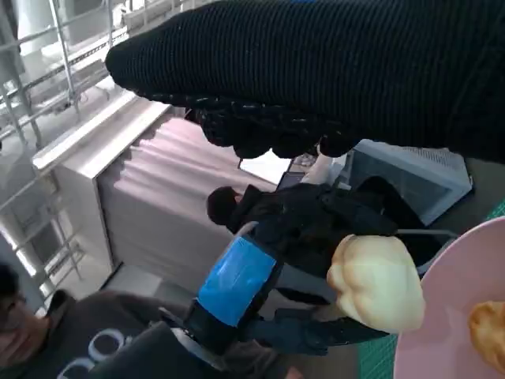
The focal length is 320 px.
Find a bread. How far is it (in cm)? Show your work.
Position in the image: (372, 274)
Edges: (374, 329), (377, 236)
Size in the image = sqrt((377 - 374)^2 + (329 - 236)^2) = 93 px
Actual size: about 4.8 cm
Depth = focal length * actual size / size in the image = 320 * 4.8 / 93 = 16.5 cm
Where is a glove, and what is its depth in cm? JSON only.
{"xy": [285, 75], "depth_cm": 9.4}
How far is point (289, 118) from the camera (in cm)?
10.4
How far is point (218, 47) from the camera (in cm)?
9.7
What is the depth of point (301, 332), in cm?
19.7
